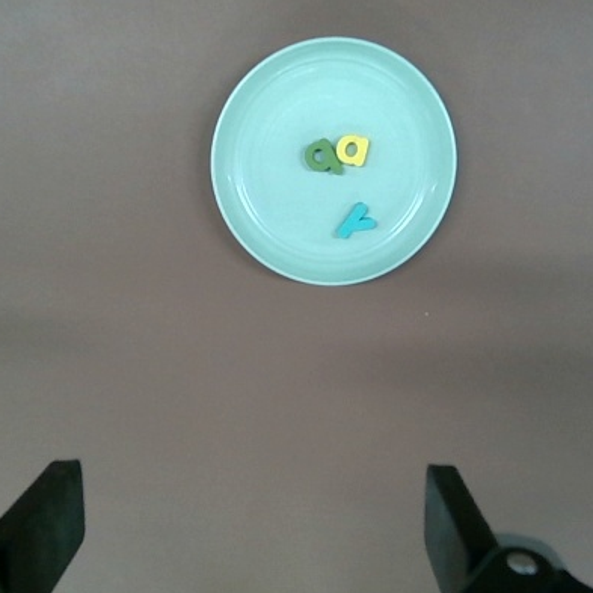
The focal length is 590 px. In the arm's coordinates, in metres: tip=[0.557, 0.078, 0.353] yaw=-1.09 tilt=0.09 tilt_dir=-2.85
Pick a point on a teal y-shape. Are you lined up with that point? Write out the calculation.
Teal y-shape: at (355, 221)
Spot straight below the gripper: (287, 255)
Gap right in the picture ~ 0.058 m
Gap up in the picture ~ 0.029 m
Picture right, in the arm's axes = (cos(yaw), sin(yaw)) = (cos(-1.09), sin(-1.09)) = (0.462, -0.887)
Picture up, in the arm's axes = (-sin(yaw), cos(yaw)) = (0.887, 0.462)
Move = gap right * picture right + gap up * picture up = 0.058 * (0.462, -0.887) + 0.029 * (0.887, 0.462) = (0.053, -0.038) m
Goal = tip + move = (0.557, 0.078) + (0.053, -0.038) = (0.610, 0.040) m
Length of the move = sqrt(0.053**2 + (-0.038)**2) = 0.065 m
Lined up (within 0.02 m)? 0.065 >= 0.02, so no
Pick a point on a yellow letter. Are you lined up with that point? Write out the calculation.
Yellow letter: at (355, 148)
Spot straight below the gripper: (287, 255)
Gap right in the picture ~ 0.057 m
Gap up in the picture ~ 0.088 m
Picture right, in the arm's axes = (cos(yaw), sin(yaw)) = (cos(-1.09), sin(-1.09)) = (0.462, -0.887)
Picture up, in the arm's axes = (-sin(yaw), cos(yaw)) = (0.887, 0.462)
Move = gap right * picture right + gap up * picture up = 0.057 * (0.462, -0.887) + 0.088 * (0.887, 0.462) = (0.104, -0.010) m
Goal = tip + move = (0.557, 0.078) + (0.104, -0.010) = (0.661, 0.068) m
Length of the move = sqrt(0.104**2 + (-0.010)**2) = 0.104 m
Lined up (within 0.02 m)? 0.104 >= 0.02, so no
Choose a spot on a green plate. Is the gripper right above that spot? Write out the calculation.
Green plate: at (264, 201)
Spot straight below the gripper: (287, 255)
Gap right in the picture ~ -0.018 m
Gap up in the picture ~ 0.045 m
Picture right, in the arm's axes = (cos(yaw), sin(yaw)) = (cos(-1.09), sin(-1.09)) = (0.462, -0.887)
Picture up, in the arm's axes = (-sin(yaw), cos(yaw)) = (0.887, 0.462)
Move = gap right * picture right + gap up * picture up = -0.018 * (0.462, -0.887) + 0.045 * (0.887, 0.462) = (0.032, 0.037) m
Goal = tip + move = (0.557, 0.078) + (0.032, 0.037) = (0.589, 0.115) m
Length of the move = sqrt(0.032**2 + 0.037**2) = 0.049 m
Lined up (within 0.02 m)? 0.049 >= 0.02, so no
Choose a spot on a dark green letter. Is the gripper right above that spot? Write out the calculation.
Dark green letter: at (320, 154)
Spot straight below the gripper: (287, 255)
Gap right in the picture ~ 0.029 m
Gap up in the picture ~ 0.084 m
Picture right, in the arm's axes = (cos(yaw), sin(yaw)) = (cos(-1.09), sin(-1.09)) = (0.462, -0.887)
Picture up, in the arm's axes = (-sin(yaw), cos(yaw)) = (0.887, 0.462)
Move = gap right * picture right + gap up * picture up = 0.029 * (0.462, -0.887) + 0.084 * (0.887, 0.462) = (0.088, 0.013) m
Goal = tip + move = (0.557, 0.078) + (0.088, 0.013) = (0.645, 0.091) m
Length of the move = sqrt(0.088**2 + 0.013**2) = 0.089 m
Lined up (within 0.02 m)? 0.089 >= 0.02, so no
